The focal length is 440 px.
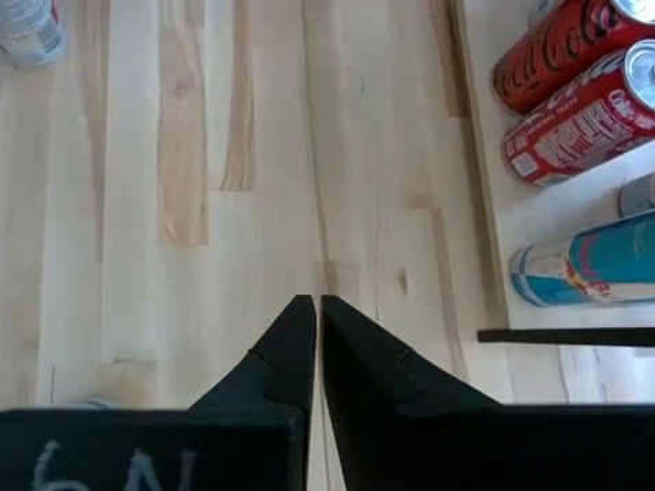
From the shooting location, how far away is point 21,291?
0.327 meters

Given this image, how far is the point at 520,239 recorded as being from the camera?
0.400 metres

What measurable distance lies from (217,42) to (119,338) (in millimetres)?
287

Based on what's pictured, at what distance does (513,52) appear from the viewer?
0.394m

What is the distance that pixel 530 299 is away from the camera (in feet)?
1.233

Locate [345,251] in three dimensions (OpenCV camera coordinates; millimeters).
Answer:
(15, 5, 404)

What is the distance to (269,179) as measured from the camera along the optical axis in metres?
0.400

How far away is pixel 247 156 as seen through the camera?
40.0 centimetres

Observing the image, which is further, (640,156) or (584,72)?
(640,156)

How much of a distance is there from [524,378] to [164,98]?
1.363 ft

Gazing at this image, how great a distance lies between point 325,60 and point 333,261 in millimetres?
203

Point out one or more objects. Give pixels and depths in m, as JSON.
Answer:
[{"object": "blue can", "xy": [627, 259], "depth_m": 0.286}]

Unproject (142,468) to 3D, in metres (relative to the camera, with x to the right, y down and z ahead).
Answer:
(-0.015, 0.018, 0.033)

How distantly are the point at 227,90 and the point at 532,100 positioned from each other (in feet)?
0.882

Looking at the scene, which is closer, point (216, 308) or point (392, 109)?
point (216, 308)

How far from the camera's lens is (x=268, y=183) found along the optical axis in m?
0.399

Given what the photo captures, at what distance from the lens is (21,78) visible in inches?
14.21

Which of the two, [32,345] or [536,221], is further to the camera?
[536,221]
